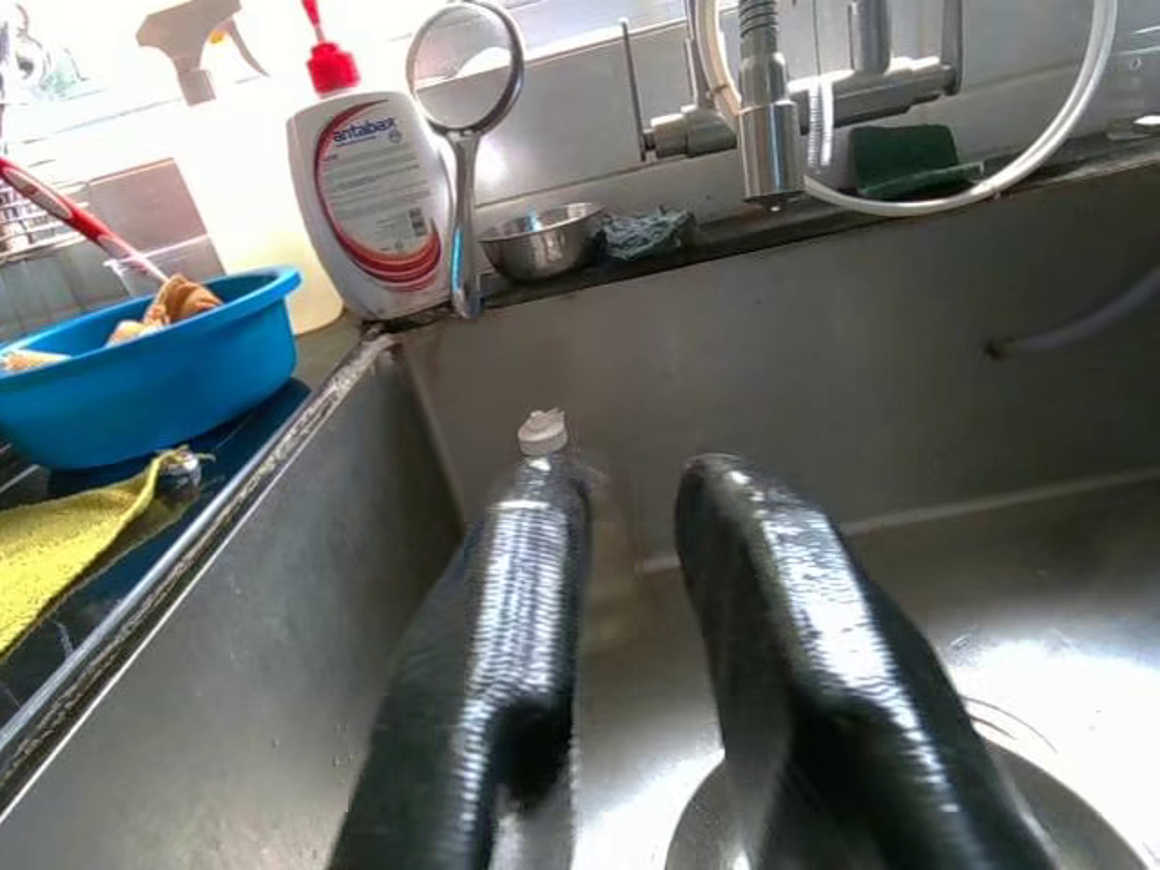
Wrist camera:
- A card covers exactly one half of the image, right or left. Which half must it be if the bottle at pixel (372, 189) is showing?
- Right.
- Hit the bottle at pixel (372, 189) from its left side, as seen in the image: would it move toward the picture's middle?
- Yes.
